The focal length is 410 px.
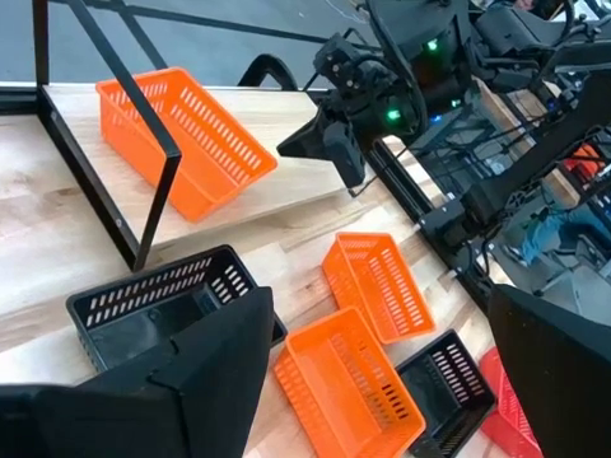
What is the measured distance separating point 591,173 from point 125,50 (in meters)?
2.318

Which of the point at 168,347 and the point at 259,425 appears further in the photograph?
the point at 259,425

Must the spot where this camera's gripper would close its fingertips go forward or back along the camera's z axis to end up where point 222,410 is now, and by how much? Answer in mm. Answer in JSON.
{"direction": "back", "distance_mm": 33}

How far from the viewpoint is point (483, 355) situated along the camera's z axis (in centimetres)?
65.5

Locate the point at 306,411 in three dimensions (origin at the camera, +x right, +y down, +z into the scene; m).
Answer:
(0.001, 0.177, 0.399)

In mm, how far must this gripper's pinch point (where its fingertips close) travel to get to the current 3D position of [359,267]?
506

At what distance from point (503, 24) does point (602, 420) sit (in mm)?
398

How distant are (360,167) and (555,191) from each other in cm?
184.0

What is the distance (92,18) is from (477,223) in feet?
2.052

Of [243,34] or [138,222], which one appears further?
[243,34]

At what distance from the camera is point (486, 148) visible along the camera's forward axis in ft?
9.526

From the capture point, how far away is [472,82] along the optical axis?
1.243 ft

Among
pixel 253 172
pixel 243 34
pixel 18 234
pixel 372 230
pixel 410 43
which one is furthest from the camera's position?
pixel 243 34

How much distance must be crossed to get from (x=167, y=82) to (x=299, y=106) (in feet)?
0.910

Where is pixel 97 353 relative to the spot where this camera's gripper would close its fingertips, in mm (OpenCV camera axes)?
(-177, 74, 218)

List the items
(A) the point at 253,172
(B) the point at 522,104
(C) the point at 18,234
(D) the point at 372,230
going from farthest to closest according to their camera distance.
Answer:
(B) the point at 522,104 → (D) the point at 372,230 → (A) the point at 253,172 → (C) the point at 18,234

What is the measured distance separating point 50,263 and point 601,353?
414mm

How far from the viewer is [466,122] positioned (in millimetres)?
2724

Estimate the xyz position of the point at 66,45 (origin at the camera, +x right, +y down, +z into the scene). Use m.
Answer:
(-0.848, -0.659, 1.554)

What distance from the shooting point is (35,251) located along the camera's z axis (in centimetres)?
37.7

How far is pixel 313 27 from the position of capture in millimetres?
3258

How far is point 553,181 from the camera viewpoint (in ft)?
5.981

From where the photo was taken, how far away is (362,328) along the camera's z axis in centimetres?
46.5

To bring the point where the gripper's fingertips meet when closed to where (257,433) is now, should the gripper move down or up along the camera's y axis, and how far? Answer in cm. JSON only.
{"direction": "down", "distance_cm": 17.1}

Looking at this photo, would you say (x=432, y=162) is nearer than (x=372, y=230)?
No

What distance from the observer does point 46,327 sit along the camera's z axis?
0.348 m

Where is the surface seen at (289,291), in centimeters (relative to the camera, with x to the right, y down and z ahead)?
(-1.8, 7.7, 50.9)
